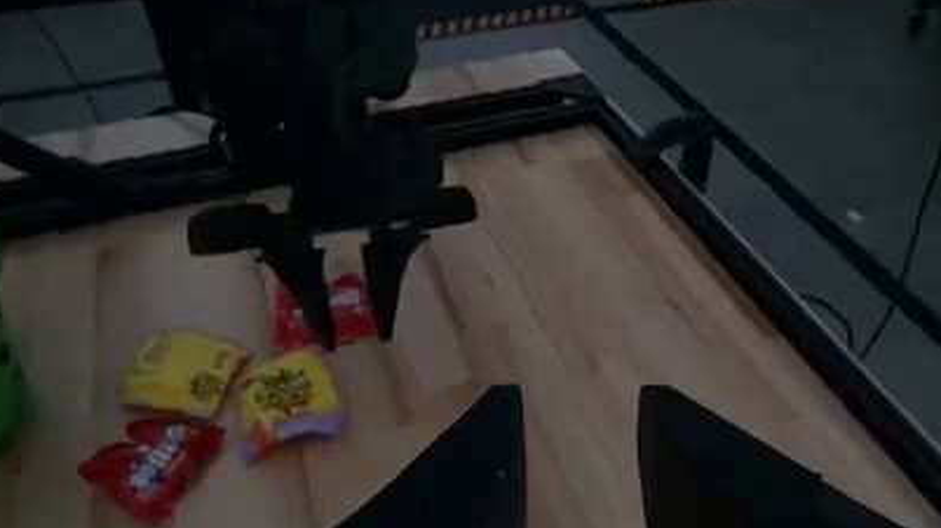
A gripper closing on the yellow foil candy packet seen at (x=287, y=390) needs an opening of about 2.6 in.
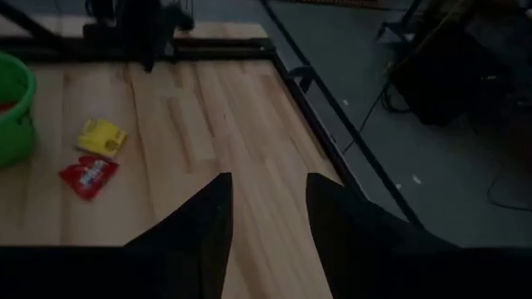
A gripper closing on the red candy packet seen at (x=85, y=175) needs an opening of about 2.7 in.
